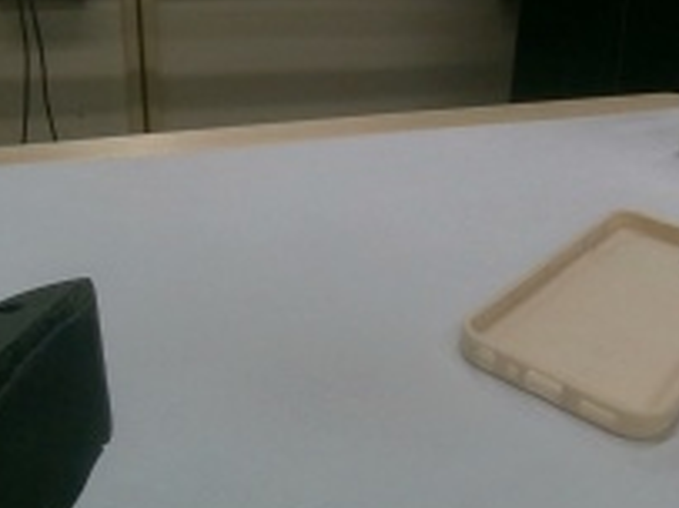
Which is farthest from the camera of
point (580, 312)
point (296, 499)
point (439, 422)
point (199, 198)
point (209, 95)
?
point (209, 95)

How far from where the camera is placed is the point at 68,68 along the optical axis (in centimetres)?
141.6

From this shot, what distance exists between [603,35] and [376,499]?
1428mm

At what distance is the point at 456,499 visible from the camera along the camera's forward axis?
0.208 m

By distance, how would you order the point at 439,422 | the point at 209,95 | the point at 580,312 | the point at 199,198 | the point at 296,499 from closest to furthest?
1. the point at 296,499
2. the point at 439,422
3. the point at 580,312
4. the point at 199,198
5. the point at 209,95

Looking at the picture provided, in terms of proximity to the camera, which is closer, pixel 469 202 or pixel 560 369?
pixel 560 369

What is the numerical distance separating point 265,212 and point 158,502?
0.193 meters

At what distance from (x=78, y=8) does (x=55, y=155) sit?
1023mm

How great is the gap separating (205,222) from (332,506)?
186mm

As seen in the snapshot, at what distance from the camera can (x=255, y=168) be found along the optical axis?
0.419m

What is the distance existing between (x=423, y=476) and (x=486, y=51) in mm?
1795

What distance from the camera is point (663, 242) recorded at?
1.206 feet

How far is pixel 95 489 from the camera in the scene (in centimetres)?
20.5

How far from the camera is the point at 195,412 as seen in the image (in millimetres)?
235

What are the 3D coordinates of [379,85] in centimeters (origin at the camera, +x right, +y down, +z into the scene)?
(9.9, -41.1, 177.2)

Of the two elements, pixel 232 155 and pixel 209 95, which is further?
pixel 209 95

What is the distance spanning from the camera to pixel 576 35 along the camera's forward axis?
1449 mm

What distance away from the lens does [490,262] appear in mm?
339

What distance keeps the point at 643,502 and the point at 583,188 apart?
9.88 inches

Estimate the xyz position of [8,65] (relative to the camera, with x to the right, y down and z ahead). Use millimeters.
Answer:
(-605, -346, 1357)

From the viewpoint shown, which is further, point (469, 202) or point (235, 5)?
point (235, 5)

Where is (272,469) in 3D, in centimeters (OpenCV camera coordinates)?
(-2.0, 6.4, 21.5)

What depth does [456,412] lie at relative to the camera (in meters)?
0.242
